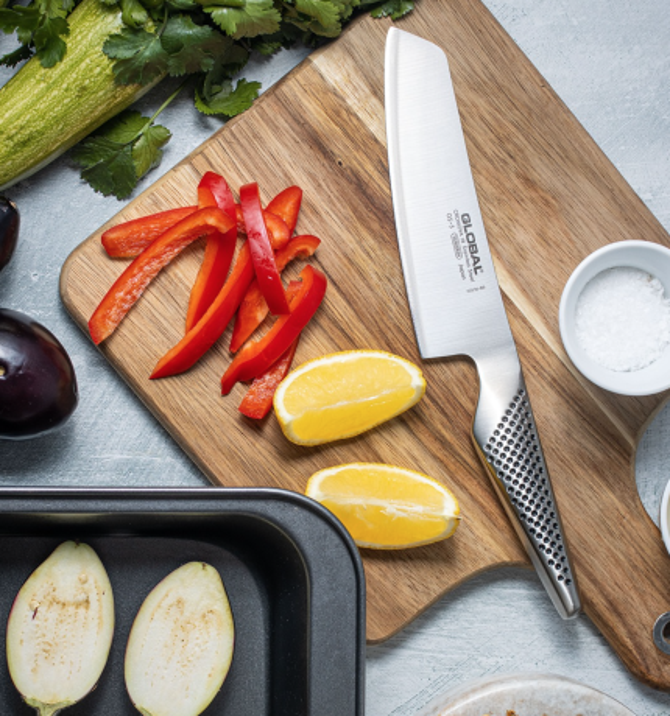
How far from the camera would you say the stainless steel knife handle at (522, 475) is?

466 millimetres.

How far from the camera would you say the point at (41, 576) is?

426 millimetres.

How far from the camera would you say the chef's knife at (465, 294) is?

470 millimetres.

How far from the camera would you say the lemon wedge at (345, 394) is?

454 millimetres.

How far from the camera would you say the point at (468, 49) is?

480 millimetres.

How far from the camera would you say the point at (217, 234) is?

461 millimetres.

